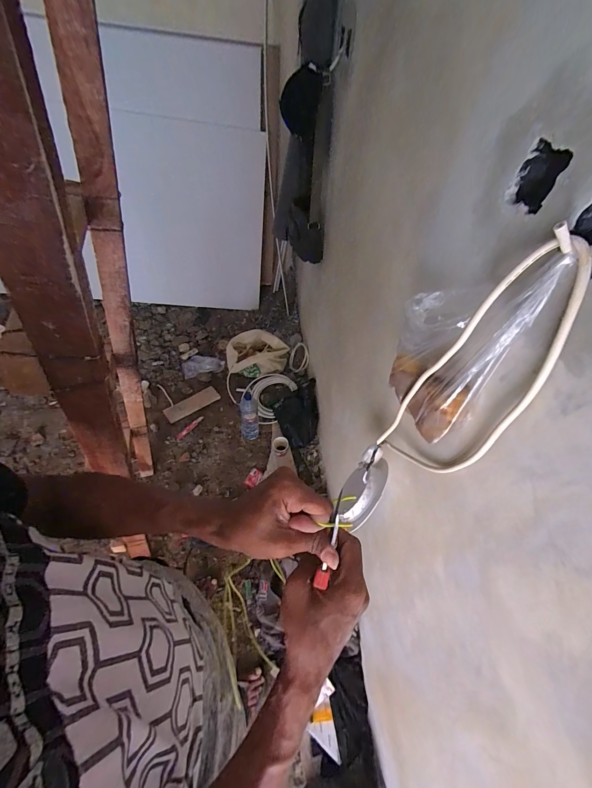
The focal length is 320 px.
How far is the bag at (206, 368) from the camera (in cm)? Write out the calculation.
Endpoints: (182, 370), (224, 361)
True span ≈ 25.4 cm
Span in the image = √((224 − 182)² + (370 − 361)²) = 43 px
Depth = focal length × true span / span in the image = 320 × 25.4 / 43 = 189.0 cm
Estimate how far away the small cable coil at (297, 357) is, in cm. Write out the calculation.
Endpoints: (299, 342), (299, 373)
True span ≈ 18.7 cm
Span in the image = 373 − 342 = 31 px
Depth = focal length × true span / span in the image = 320 × 18.7 / 31 = 193.0 cm
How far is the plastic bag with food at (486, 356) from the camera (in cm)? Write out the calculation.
Endpoints: (572, 255), (427, 443)
True span ≈ 31.8 cm
Span in the image = √((572 − 427)² + (443 − 255)²) = 237 px
Depth = focal length × true span / span in the image = 320 × 31.8 / 237 = 42.9 cm
